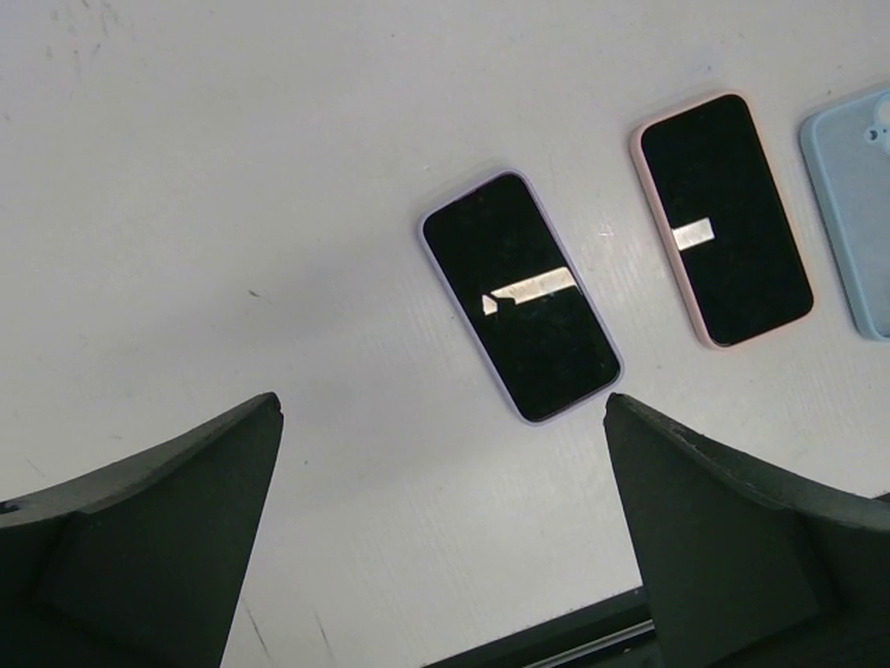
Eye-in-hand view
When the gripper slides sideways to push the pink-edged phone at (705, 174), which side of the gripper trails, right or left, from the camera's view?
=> left
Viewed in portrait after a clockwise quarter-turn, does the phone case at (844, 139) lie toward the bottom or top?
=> bottom
